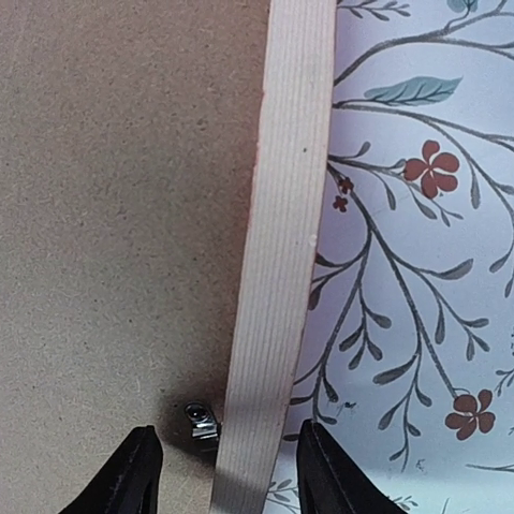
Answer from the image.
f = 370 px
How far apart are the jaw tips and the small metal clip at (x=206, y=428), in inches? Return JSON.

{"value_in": 0.5}

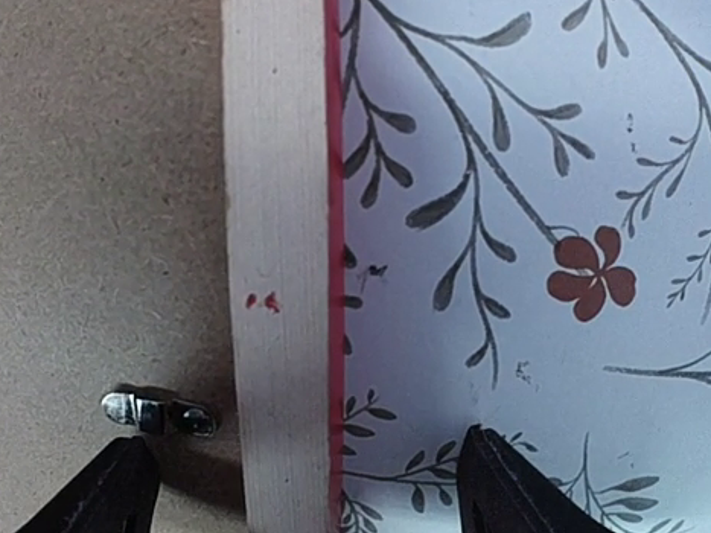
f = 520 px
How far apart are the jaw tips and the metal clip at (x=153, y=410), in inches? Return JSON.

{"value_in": 1.2}

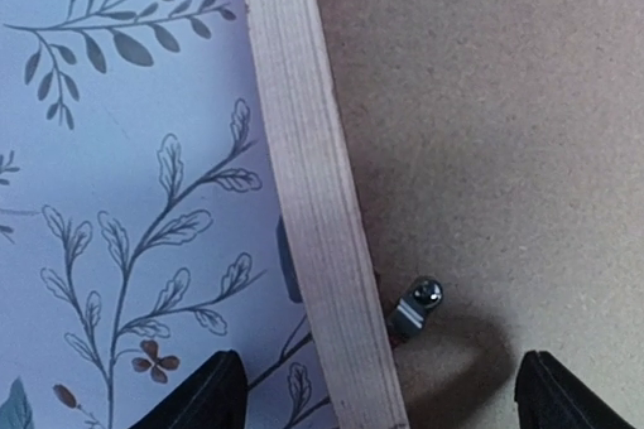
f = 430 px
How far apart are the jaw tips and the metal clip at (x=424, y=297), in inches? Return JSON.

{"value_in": 0.9}

